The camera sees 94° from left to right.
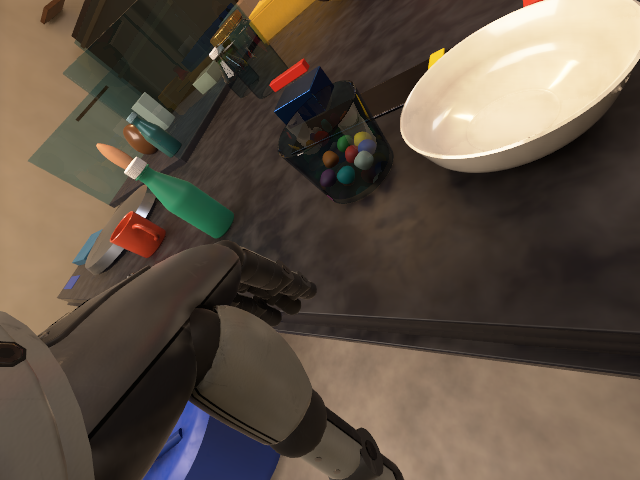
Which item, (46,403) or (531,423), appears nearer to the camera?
(46,403)

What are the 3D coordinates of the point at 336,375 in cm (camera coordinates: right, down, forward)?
(6.4, 52.2, 115.2)

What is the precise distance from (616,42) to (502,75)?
8.9 cm

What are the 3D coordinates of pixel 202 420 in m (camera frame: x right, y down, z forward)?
(-0.370, 0.569, 0.944)

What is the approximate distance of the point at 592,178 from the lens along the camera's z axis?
213 millimetres

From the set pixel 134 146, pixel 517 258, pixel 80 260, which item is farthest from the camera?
pixel 134 146

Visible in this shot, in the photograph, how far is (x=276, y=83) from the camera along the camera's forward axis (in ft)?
1.89

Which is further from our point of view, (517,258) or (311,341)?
(311,341)

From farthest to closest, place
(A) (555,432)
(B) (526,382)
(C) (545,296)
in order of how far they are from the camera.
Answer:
(B) (526,382) → (A) (555,432) → (C) (545,296)

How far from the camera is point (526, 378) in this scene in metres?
0.80

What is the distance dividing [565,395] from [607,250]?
78.5cm

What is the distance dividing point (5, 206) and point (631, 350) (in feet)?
11.15

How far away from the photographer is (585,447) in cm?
67.1

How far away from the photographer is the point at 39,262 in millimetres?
2426

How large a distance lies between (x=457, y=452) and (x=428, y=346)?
768mm

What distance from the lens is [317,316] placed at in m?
0.32

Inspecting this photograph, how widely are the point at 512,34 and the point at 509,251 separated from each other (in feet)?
0.70

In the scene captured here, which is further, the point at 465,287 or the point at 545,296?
the point at 465,287

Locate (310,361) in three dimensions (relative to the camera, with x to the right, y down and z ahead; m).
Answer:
(-0.040, 0.512, 1.262)

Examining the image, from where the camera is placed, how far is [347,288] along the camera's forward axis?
0.30 metres

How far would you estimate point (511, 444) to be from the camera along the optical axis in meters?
0.75

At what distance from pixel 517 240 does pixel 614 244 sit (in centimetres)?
5.2

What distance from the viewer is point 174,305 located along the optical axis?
2.70 inches
